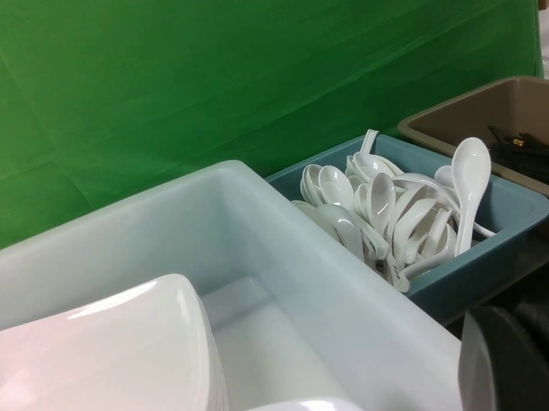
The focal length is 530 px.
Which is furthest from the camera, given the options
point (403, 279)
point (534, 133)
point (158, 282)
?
point (534, 133)

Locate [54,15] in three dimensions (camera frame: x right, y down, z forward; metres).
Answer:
(-0.209, -0.181, 0.517)

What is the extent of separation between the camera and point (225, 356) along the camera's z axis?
0.55 meters

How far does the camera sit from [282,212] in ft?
1.61

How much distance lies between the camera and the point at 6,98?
0.53 metres

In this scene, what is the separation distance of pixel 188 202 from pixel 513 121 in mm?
504

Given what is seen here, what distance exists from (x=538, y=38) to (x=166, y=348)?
2.389ft

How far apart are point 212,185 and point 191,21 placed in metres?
0.18

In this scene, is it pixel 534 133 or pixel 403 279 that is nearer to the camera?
pixel 403 279

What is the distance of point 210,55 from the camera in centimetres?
60.1

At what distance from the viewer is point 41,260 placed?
568mm

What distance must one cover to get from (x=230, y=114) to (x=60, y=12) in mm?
209

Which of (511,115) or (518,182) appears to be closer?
(518,182)

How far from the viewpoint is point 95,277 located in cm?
59.6

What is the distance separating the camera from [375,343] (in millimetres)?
373

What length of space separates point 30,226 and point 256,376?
0.30 m

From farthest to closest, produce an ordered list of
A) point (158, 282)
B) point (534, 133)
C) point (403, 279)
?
point (534, 133) > point (158, 282) > point (403, 279)

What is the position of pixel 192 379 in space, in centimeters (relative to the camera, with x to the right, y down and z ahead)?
(-7.0, 14.9, 45.5)

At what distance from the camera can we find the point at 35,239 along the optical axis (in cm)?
57.5

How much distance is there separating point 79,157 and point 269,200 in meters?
0.22

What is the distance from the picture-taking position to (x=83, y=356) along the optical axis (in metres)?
0.53

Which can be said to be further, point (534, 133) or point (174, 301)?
point (534, 133)

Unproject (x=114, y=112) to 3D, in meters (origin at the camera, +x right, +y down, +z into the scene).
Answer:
(-0.172, -0.101, 0.581)
